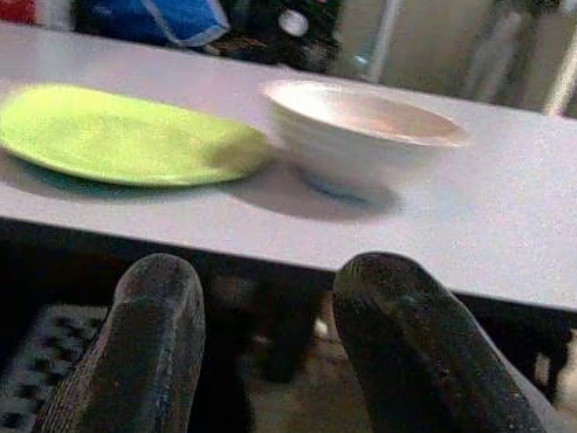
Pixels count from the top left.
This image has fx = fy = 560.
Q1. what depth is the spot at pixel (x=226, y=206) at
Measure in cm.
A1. Roughly 38.5 centimetres

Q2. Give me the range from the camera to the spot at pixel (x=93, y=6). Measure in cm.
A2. Roughly 99.4 centimetres

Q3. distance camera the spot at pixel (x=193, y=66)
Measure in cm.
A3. Roughly 83.3 centimetres

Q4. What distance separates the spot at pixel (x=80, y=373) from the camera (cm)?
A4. Roughly 6.4 centimetres

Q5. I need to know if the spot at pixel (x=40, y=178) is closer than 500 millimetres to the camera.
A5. Yes

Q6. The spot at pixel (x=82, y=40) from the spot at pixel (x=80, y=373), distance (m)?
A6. Roughly 0.905 metres

